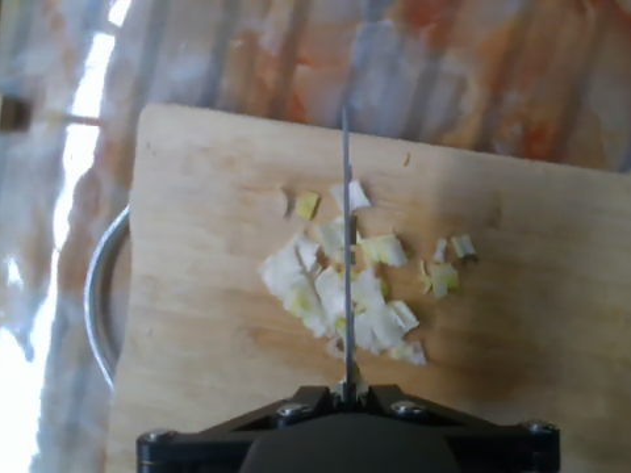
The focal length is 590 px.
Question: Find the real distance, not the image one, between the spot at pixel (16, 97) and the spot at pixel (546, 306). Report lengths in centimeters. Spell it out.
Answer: Thirty-three centimetres

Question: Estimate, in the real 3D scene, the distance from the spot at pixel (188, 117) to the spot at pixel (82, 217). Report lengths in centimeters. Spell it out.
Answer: Ten centimetres

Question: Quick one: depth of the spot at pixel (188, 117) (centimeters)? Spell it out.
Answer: Thirty-four centimetres

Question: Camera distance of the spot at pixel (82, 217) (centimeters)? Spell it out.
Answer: Thirty-eight centimetres

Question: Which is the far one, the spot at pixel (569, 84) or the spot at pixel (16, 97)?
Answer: The spot at pixel (16, 97)

